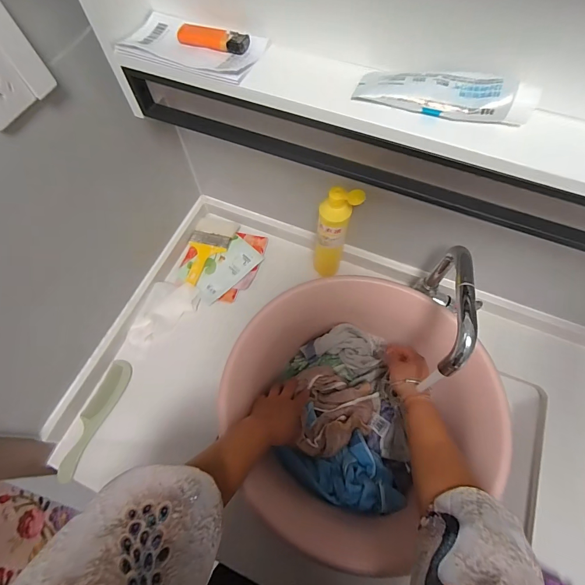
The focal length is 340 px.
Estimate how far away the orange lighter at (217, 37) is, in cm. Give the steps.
Opposite edges: (177, 31), (249, 45)
True size ≈ 8.5 cm
Size in pixels = √((249 - 177)² + (45 - 31)²) = 73 px
Distance = focal length × true size / size in pixels = 340 × 8.5 / 73 = 39.6 cm
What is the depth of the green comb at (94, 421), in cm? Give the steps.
Opposite edges: (127, 361), (57, 478)
True size ≈ 24.4 cm
Size in pixels = √((127 - 57)² + (478 - 361)²) = 136 px
Distance = focal length × true size / size in pixels = 340 × 24.4 / 136 = 61.0 cm
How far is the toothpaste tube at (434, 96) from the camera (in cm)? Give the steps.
Opposite edges: (355, 87), (538, 103)
True size ≈ 17.9 cm
Size in pixels = √((538 - 355)² + (103 - 87)²) = 184 px
Distance = focal length × true size / size in pixels = 340 × 17.9 / 184 = 33.1 cm
